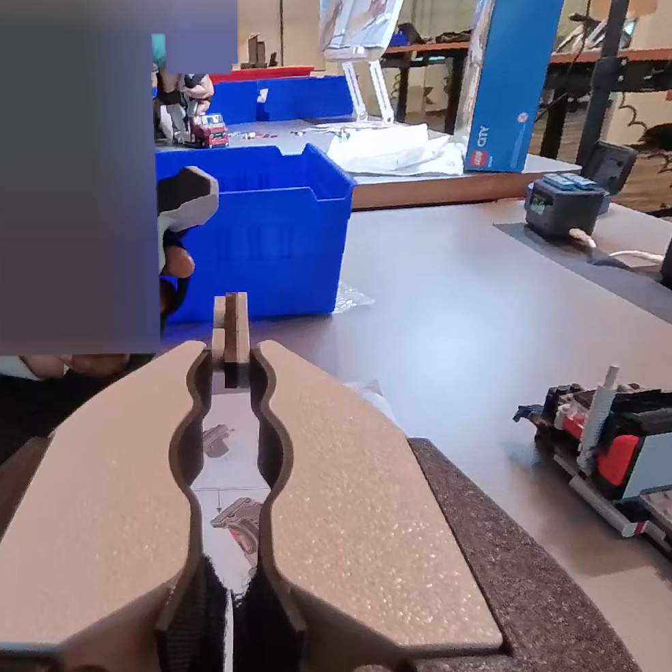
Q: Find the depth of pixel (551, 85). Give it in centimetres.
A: It's about 278.9 centimetres away.
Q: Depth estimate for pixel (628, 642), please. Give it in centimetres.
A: 20.6 centimetres from the camera.
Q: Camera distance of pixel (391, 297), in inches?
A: It's roughly 19.6 inches from the lens.
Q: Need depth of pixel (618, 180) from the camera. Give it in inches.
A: It's roughly 24.8 inches from the lens.
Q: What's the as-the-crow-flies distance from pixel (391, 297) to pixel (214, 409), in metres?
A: That's roughly 0.222 metres.
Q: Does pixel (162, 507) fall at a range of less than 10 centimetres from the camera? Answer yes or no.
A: Yes
